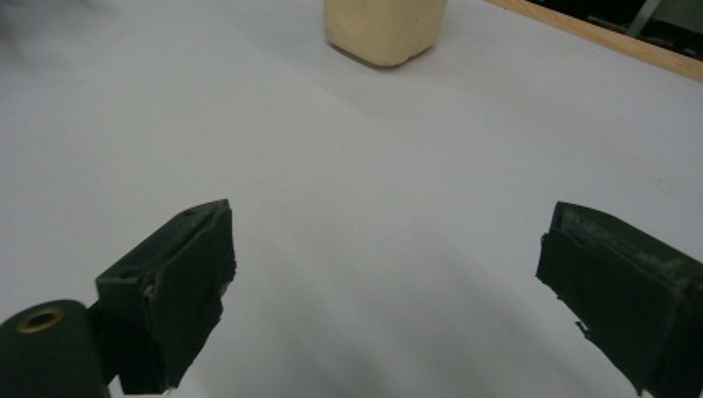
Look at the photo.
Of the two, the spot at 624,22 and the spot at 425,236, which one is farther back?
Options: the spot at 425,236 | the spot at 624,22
the spot at 624,22
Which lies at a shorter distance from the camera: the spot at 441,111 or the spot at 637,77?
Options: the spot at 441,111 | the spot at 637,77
the spot at 441,111
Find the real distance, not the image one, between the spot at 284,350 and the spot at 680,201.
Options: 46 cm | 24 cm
24 cm
